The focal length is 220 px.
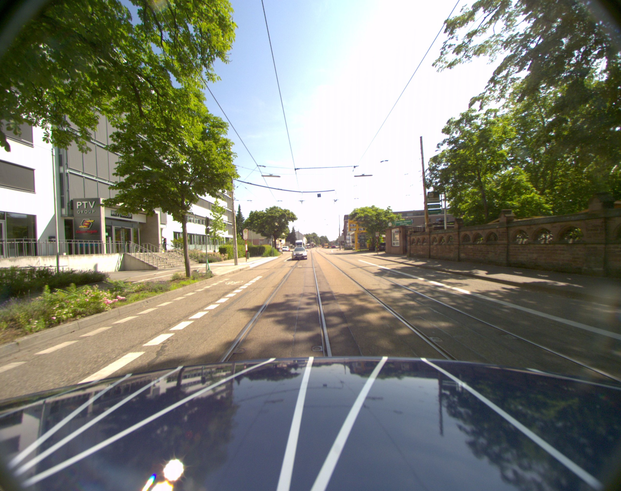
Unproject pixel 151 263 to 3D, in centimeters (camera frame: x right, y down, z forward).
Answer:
(-1239, 119, 1688)

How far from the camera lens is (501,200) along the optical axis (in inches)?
566

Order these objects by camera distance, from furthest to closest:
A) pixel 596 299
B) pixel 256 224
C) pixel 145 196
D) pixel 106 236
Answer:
pixel 256 224 → pixel 106 236 → pixel 145 196 → pixel 596 299

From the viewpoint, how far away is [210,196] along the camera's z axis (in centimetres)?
1146

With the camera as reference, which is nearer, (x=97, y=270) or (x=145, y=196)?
(x=145, y=196)

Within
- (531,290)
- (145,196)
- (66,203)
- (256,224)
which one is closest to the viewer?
(531,290)

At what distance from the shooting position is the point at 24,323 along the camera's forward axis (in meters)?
4.23

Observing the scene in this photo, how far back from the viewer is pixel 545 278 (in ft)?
27.4

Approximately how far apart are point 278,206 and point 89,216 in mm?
29476

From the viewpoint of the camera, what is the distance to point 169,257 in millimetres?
20046

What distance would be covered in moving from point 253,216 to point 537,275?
39.3 meters

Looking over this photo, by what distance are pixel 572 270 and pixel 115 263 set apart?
24900mm

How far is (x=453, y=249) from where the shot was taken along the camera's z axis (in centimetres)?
1479

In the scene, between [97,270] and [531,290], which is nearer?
[531,290]

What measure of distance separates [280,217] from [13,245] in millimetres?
29130

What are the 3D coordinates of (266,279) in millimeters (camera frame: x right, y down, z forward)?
(-2383, 1651, 11427)

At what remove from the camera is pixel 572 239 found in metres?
8.31

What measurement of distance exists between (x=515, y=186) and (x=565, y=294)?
1011 centimetres

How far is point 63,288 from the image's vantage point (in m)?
9.28

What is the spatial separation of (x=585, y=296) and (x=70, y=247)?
87.5 feet

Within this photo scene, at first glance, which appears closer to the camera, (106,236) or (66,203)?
(66,203)

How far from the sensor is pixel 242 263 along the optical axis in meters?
22.0

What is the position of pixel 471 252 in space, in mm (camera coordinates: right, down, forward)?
(9696, 299, 13195)
